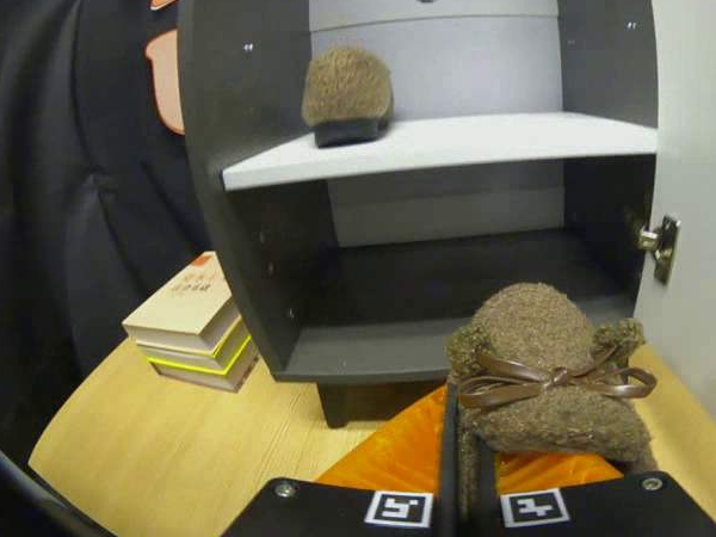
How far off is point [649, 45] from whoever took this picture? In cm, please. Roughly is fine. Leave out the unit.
19
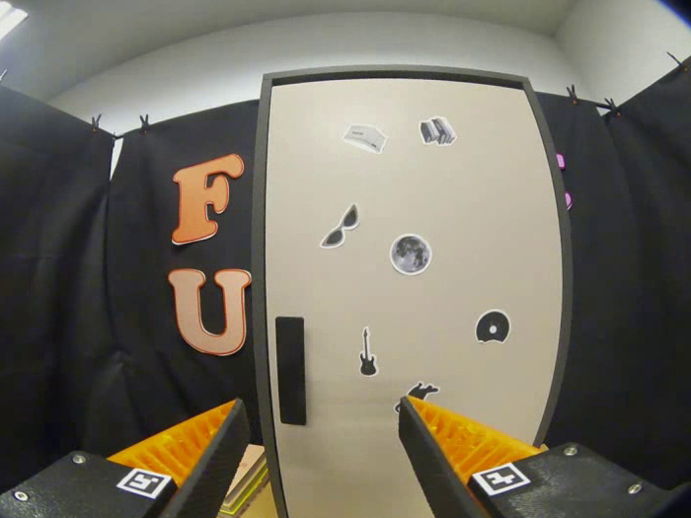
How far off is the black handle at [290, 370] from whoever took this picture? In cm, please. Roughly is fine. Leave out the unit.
33
